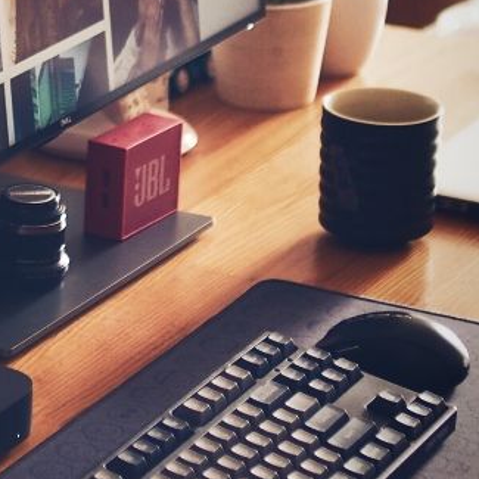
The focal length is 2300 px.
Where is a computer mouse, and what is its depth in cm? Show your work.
Position in the image: (401, 350)
Endpoints: (327, 332), (469, 367)
Apparent size = √((469 − 327)² + (367 − 332)²) = 146 px
Real size ≈ 9.6 cm
Depth = focal length × real size ÷ apparent size = 2300 × 9.6 ÷ 146 = 151.2 cm
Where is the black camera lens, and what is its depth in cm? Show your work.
Position in the image: (28, 236)
Endpoints: (27, 283), (31, 184)
Apparent size = √((31 − 27)² + (283 − 184)²) = 99 px
Real size ≈ 7.0 cm
Depth = focal length × real size ÷ apparent size = 2300 × 7.0 ÷ 99 = 162.6 cm
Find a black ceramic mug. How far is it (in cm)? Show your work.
Position in the image: (378, 165)
Endpoints: (373, 246), (382, 89)
Apparent size = √((382 − 373)² + (246 − 89)²) = 157 px
Real size ≈ 11.9 cm
Depth = focal length × real size ÷ apparent size = 2300 × 11.9 ÷ 157 = 174.3 cm
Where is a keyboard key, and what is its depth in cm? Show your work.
Position in the image: (351, 436)
Endpoints: (332, 448), (372, 423)
Apparent size = √((372 − 332)² + (448 − 423)²) = 47 px
Real size ≈ 2.9 cm
Depth = focal length × real size ÷ apparent size = 2300 × 2.9 ÷ 47 = 141.9 cm
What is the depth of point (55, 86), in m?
1.666
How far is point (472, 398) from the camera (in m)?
1.516
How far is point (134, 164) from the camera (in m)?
1.720
